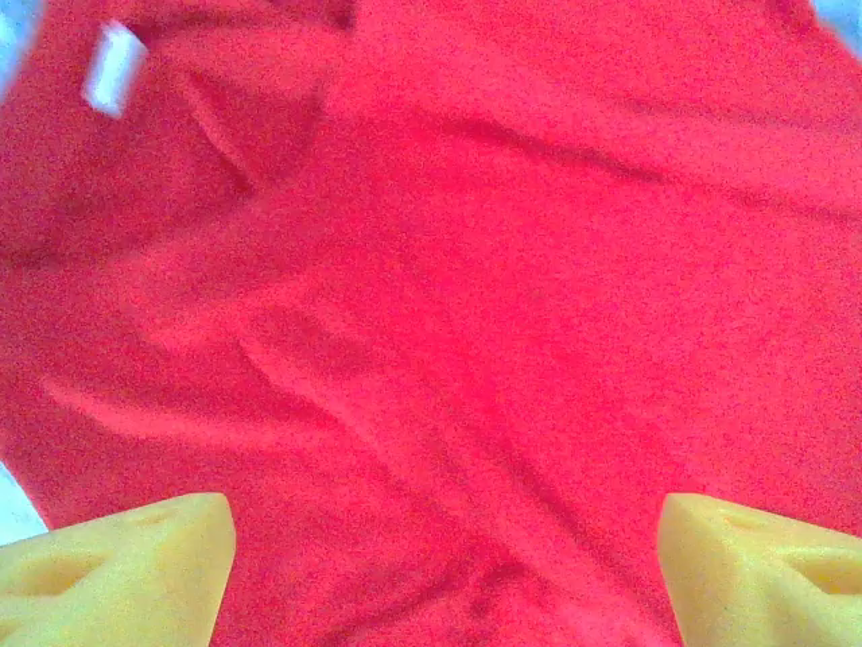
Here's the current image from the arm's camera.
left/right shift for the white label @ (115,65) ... Left: 11.1 cm.
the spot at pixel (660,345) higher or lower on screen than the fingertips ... Higher.
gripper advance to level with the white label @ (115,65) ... 12.5 cm.
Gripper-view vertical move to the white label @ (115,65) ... Up.
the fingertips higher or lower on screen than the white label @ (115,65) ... Lower.
